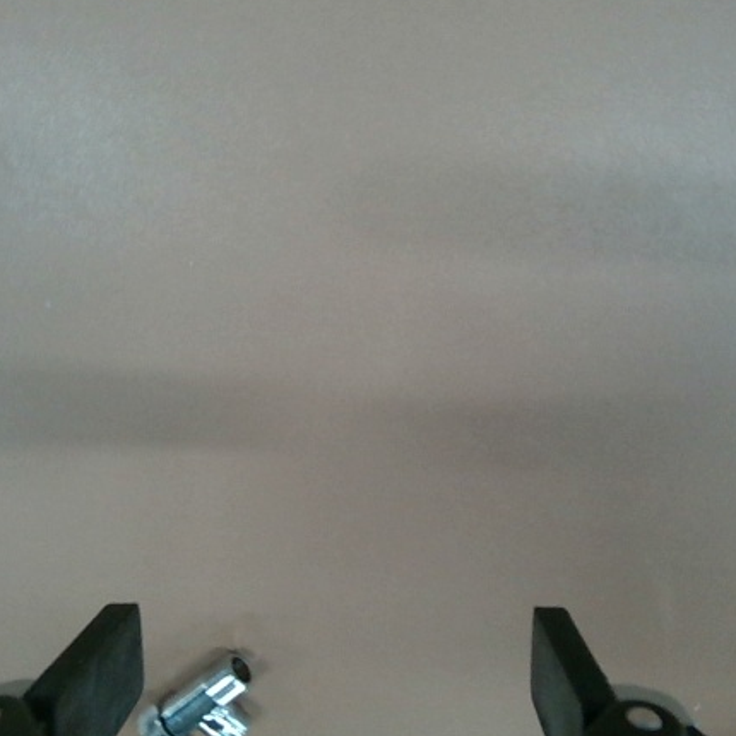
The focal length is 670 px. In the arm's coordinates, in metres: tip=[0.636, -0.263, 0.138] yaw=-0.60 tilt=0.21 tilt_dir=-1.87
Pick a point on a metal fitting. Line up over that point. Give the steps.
Metal fitting: at (207, 709)
Where the gripper would land: (335, 439)
Error right in the image ≈ -0.068 m
Error up in the image ≈ -0.134 m
Image right, in the arm's axes = (cos(yaw), sin(yaw)) = (cos(-0.60), sin(-0.60)) = (0.825, -0.565)
Image up, in the arm's axes = (-sin(yaw), cos(yaw)) = (0.565, 0.825)
Move = error right * image right + error up * image up = -0.068 * (0.825, -0.565) + (-0.134) * (0.565, 0.825) = (-0.132, -0.072) m
New position = tip + move = (0.636, -0.263) + (-0.132, -0.072) = (0.504, -0.335) m
Distance to move = sqrt((-0.132)^2 + (-0.072)^2) = 0.150 m
Lined up to begin with (within 0.02 m)? 0.150 >= 0.02, so no
